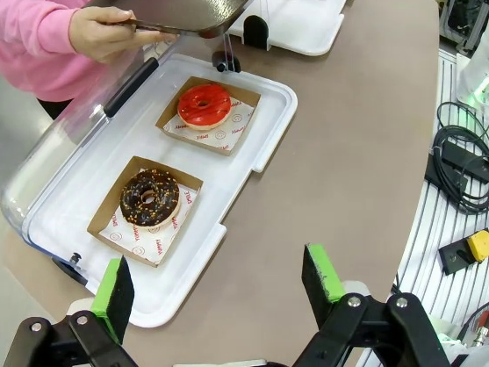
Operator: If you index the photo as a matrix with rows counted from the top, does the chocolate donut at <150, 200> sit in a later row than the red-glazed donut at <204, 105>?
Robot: yes
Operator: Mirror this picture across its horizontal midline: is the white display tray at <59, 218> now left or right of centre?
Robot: left
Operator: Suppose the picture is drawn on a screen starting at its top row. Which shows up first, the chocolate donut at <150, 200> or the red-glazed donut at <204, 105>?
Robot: the red-glazed donut
